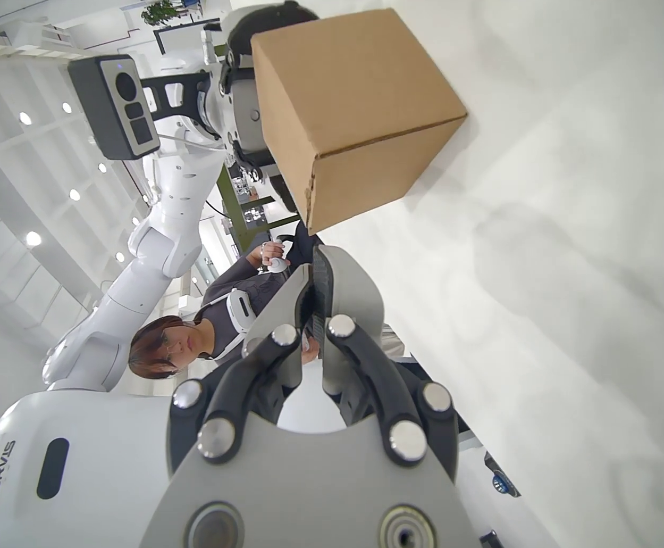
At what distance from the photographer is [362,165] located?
0.404ft

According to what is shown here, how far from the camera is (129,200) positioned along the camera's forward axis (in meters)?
6.29

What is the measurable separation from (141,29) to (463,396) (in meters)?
7.88

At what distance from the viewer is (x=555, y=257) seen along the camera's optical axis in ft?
0.35

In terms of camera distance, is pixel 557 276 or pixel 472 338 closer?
pixel 557 276

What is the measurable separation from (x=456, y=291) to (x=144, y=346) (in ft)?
2.86

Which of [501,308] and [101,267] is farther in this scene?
[101,267]

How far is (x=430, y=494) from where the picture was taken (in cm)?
5.2

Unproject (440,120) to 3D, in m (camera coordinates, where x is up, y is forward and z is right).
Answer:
(0.072, 0.114, 0.050)

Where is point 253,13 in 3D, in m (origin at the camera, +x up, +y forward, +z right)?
(0.148, 0.126, -0.044)

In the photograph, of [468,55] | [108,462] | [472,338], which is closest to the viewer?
[468,55]

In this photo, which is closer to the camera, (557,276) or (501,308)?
(557,276)

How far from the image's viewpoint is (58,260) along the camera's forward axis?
4253 mm

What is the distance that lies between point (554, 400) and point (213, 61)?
0.39 meters

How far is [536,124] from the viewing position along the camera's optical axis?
0.300 ft

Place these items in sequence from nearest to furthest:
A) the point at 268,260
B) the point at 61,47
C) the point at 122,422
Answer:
the point at 122,422
the point at 268,260
the point at 61,47

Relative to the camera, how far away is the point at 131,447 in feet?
1.03

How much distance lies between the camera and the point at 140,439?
325 mm

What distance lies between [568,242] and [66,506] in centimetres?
50.4

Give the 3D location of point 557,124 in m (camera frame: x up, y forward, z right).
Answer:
(0.054, 0.085, 0.082)

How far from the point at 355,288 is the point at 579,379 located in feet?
0.39

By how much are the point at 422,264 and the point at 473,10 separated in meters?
0.15

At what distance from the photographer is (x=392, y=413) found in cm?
6.4
